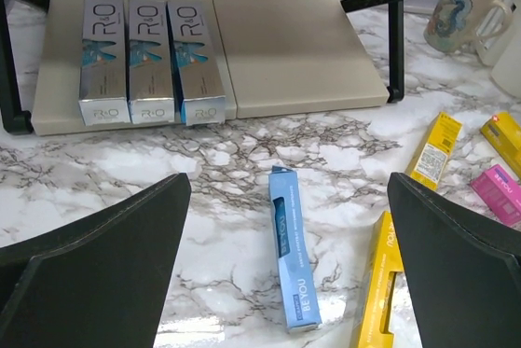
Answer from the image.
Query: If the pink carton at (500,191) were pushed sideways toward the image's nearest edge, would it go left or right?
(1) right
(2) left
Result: 1
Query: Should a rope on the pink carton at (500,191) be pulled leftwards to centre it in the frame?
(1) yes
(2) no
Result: 1
